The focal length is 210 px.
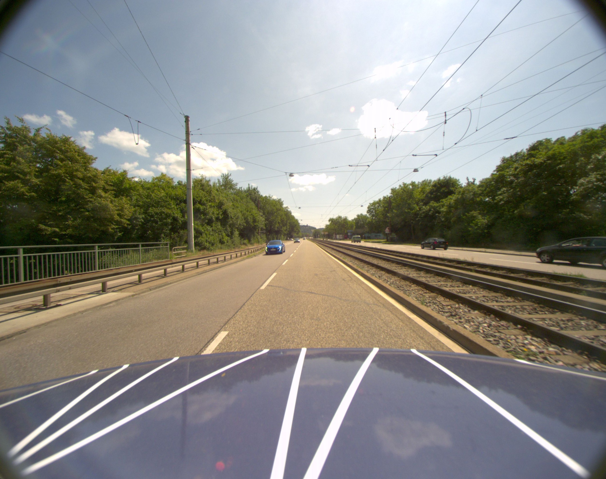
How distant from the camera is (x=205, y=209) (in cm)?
2189

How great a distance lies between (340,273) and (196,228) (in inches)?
617

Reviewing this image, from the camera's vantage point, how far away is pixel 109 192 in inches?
560

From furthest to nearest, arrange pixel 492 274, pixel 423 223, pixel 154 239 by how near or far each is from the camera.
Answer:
pixel 423 223 → pixel 154 239 → pixel 492 274

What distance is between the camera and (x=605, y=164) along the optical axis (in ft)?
52.6

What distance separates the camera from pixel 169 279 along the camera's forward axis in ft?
29.0

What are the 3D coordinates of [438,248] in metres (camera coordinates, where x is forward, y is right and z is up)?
(23.92, 15.06, -0.81)

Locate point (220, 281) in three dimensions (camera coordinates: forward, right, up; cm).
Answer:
(856, -338, -161)

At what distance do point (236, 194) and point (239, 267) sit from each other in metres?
37.5

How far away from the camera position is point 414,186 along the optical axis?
49.0m

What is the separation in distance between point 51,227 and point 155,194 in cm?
924

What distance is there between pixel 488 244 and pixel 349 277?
2759 centimetres

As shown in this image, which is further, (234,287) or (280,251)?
(280,251)

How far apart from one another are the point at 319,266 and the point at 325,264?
1.38 metres

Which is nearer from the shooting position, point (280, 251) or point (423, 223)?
point (280, 251)

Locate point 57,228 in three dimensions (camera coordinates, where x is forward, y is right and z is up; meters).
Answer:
(10.94, -12.69, 0.68)

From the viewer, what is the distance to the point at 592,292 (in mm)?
5749

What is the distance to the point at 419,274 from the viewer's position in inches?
348

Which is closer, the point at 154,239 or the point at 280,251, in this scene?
the point at 154,239

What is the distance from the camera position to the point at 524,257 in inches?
647

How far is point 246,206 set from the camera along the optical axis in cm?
4230

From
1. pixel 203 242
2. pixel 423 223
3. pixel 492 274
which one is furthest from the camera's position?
pixel 423 223

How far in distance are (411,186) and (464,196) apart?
1926 centimetres
